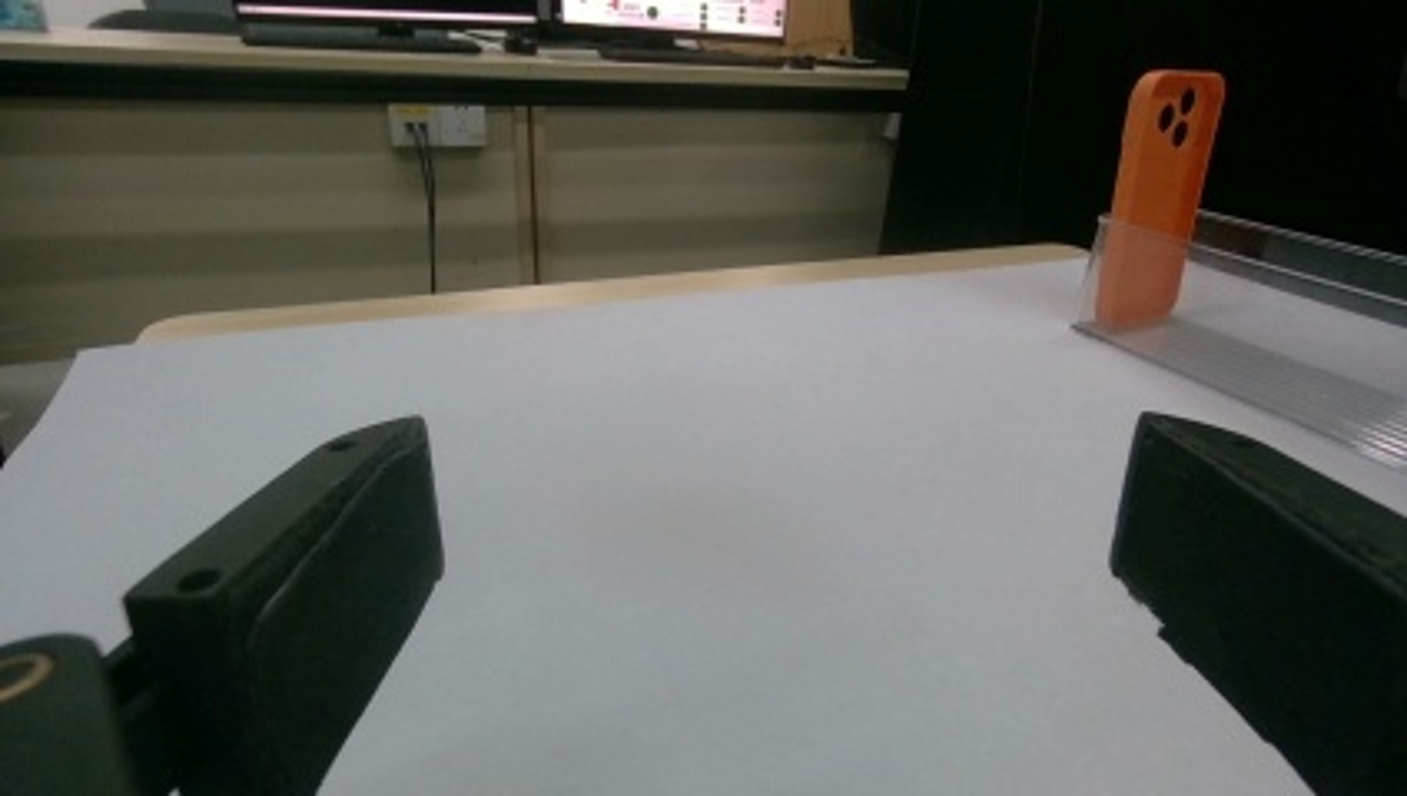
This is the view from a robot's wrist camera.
- the orange phone case long side: 14.8 centimeters
